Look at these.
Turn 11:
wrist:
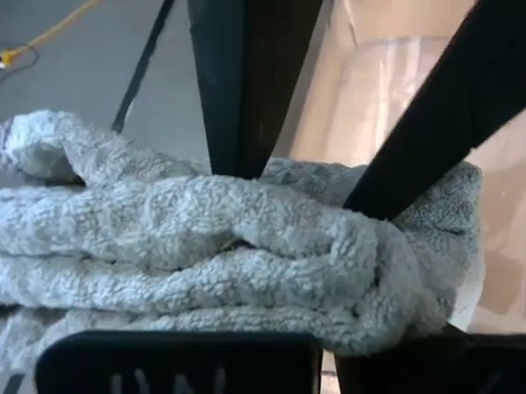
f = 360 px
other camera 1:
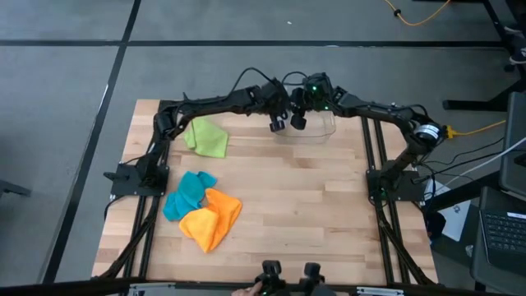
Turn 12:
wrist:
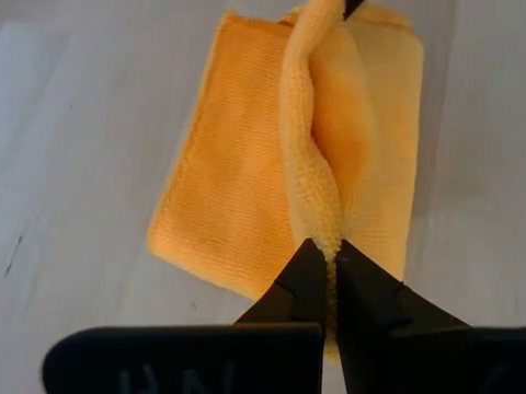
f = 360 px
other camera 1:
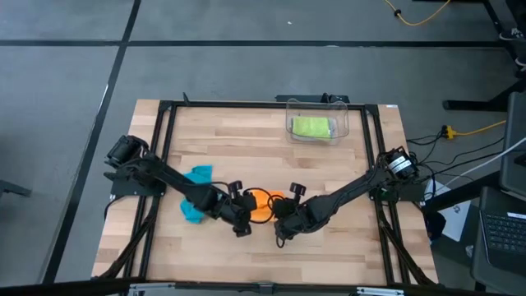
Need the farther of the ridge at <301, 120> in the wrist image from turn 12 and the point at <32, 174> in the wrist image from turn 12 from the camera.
the point at <32, 174> in the wrist image from turn 12
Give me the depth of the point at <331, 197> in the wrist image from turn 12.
roughly 0.107 meters
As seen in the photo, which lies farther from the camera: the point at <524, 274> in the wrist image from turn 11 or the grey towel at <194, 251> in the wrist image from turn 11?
the point at <524, 274> in the wrist image from turn 11
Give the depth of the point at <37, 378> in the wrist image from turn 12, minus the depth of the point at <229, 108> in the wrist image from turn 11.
0.114 meters
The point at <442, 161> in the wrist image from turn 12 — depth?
roughly 0.183 meters
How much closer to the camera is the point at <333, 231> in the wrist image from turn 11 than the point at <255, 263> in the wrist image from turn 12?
0.093 meters
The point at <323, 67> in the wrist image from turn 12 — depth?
roughly 0.121 meters
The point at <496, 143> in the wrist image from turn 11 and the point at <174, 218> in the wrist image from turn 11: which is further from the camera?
the point at <496, 143> in the wrist image from turn 11
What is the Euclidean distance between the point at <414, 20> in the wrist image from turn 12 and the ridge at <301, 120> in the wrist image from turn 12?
roughly 0.151 meters
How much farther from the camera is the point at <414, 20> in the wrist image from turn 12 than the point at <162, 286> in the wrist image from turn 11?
0.140 meters
